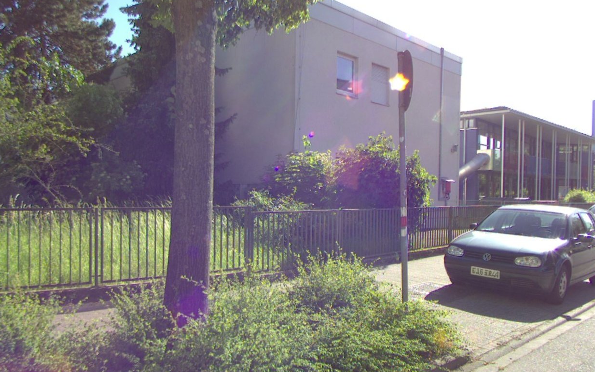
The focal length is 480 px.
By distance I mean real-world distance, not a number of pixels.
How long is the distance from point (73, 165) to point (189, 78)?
10326mm

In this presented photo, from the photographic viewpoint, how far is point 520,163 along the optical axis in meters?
37.5

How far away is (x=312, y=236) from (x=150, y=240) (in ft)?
10.1

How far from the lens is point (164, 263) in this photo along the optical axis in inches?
272

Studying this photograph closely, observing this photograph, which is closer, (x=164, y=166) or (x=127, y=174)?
(x=127, y=174)

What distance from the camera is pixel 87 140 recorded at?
816cm

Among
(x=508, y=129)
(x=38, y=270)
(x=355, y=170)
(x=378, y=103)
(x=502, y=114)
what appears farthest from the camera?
(x=508, y=129)

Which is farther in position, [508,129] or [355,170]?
[508,129]

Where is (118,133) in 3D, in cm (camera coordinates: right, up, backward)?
(-592, 168, -1527)

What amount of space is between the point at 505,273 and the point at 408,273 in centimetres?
194

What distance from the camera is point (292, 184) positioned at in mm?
12995

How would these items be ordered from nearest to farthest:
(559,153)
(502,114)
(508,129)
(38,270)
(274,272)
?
(38,270) → (274,272) → (502,114) → (508,129) → (559,153)

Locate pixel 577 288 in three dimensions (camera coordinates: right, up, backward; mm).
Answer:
(4809, -1735, -8985)

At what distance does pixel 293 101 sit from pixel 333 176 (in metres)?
4.49

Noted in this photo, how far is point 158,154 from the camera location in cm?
1377

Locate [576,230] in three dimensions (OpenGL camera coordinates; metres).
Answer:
(4.42, -0.69, -8.29)

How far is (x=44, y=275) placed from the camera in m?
6.27

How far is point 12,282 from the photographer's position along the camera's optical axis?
6.05 m

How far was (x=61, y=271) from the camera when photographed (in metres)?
6.08

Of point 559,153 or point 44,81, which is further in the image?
point 559,153

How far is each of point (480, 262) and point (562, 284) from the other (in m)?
1.14

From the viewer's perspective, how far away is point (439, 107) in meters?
23.8

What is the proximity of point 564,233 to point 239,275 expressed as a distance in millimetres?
5374
